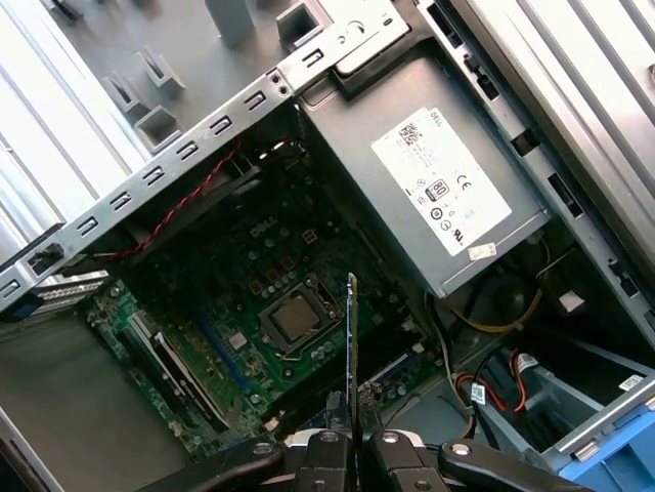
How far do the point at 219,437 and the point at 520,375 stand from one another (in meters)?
0.27

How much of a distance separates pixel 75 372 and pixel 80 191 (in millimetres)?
169

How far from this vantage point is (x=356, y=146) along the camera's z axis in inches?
8.88

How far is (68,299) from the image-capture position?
32.8cm

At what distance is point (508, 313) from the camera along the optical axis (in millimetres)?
379

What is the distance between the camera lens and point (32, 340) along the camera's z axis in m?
0.30

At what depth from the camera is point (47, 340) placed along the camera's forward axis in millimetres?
318

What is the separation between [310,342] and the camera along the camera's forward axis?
366 mm

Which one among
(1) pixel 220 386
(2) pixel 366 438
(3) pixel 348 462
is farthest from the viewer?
(1) pixel 220 386

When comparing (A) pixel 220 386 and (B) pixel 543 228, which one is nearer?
(B) pixel 543 228

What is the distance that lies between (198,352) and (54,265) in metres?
0.14

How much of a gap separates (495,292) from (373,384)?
14.4 cm

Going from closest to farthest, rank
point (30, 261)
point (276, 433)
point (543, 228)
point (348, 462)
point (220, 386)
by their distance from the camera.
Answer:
1. point (348, 462)
2. point (30, 261)
3. point (543, 228)
4. point (220, 386)
5. point (276, 433)

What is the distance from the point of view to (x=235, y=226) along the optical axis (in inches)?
14.50

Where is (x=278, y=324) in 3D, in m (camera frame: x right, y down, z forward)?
(-0.042, 0.065, 0.366)

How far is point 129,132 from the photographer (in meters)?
0.38

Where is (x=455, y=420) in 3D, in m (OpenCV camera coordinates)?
(0.123, 0.161, 0.384)

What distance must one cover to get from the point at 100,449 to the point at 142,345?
0.10 meters

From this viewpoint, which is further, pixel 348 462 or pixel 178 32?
pixel 178 32

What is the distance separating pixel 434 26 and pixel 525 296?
26.4cm

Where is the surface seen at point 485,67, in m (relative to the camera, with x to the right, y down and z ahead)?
(0.085, -0.098, 0.214)

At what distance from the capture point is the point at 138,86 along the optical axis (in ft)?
1.22
